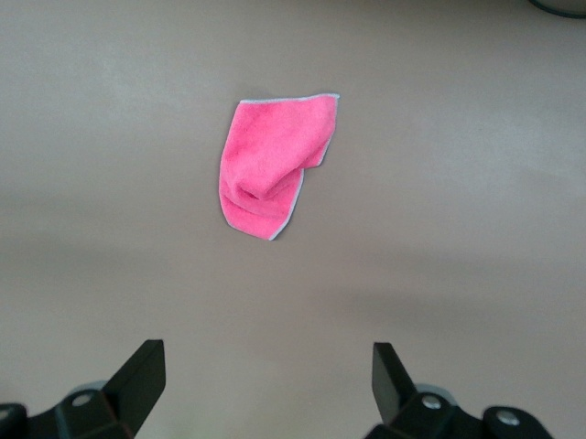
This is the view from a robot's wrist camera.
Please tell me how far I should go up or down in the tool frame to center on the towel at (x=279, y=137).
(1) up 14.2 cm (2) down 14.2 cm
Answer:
(1) up 14.2 cm
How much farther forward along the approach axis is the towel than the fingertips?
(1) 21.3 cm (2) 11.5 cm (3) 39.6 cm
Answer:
(3) 39.6 cm
